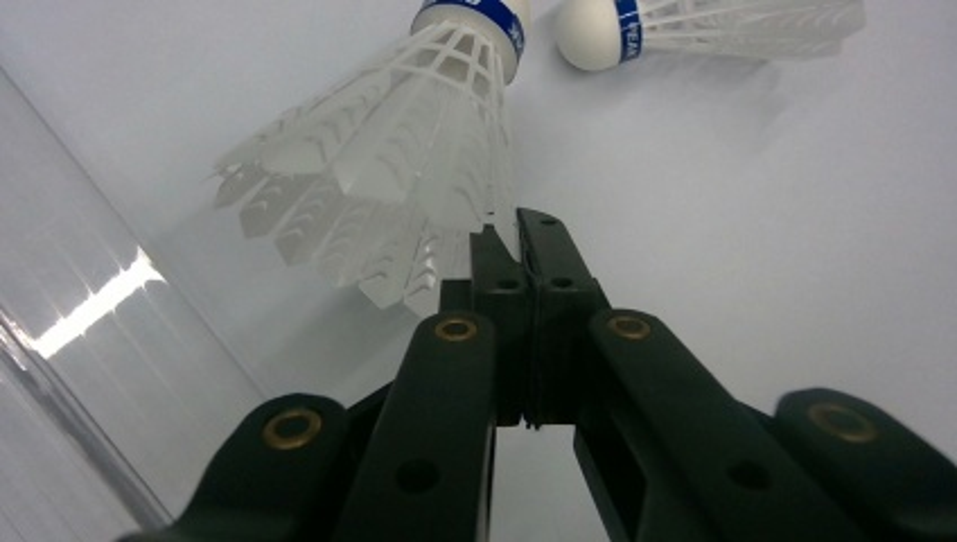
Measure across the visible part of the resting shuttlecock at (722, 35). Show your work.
Actual span ≈ 8.3 cm
Edge pixels: (558, 35), (849, 35)
Apparent span = 849 − 558 = 291 px
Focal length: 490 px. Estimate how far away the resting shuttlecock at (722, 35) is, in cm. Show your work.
Distance from the camera = focal length × actual span / apparent span = 490 × 8.3 / 291 = 14.0 cm
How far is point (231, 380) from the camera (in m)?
0.14
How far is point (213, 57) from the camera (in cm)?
15.6
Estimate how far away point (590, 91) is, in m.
0.17
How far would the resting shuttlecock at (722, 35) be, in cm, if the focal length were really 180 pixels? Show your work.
Distance from the camera = focal length × actual span / apparent span = 180 × 8.3 / 291 = 5.1 cm
